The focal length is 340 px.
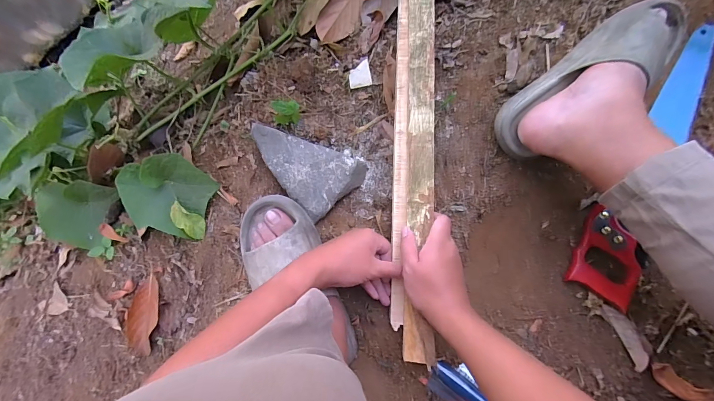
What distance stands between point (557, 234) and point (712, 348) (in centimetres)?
24.8

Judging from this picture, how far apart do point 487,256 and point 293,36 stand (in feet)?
1.66

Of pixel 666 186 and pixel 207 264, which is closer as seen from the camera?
pixel 666 186

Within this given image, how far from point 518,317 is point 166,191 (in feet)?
2.02

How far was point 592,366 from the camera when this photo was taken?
498 mm

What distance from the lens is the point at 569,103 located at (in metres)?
0.42

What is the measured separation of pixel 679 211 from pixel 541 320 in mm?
252

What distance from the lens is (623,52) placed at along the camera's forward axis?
42.9 centimetres

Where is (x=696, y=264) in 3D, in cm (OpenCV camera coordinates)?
(34.3, 6.5, 34.0)

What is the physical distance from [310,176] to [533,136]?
12.42 inches

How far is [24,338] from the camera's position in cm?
68.8

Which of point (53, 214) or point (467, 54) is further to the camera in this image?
point (53, 214)

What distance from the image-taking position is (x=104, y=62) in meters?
0.47

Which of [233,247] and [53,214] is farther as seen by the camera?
[53,214]

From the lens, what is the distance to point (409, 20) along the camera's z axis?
1.687ft

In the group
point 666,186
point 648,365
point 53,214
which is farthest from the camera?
point 53,214

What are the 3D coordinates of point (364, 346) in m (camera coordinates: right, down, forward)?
(0.012, 0.227, 0.524)

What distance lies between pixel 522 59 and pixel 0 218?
6.131 ft

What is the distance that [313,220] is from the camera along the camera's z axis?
516 mm

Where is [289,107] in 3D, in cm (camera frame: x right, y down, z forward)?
(-10.6, -14.7, 52.9)

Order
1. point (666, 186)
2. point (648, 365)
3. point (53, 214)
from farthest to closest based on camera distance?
point (53, 214), point (648, 365), point (666, 186)

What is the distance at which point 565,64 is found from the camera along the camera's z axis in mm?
476

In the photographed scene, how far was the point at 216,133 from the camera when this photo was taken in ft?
2.04
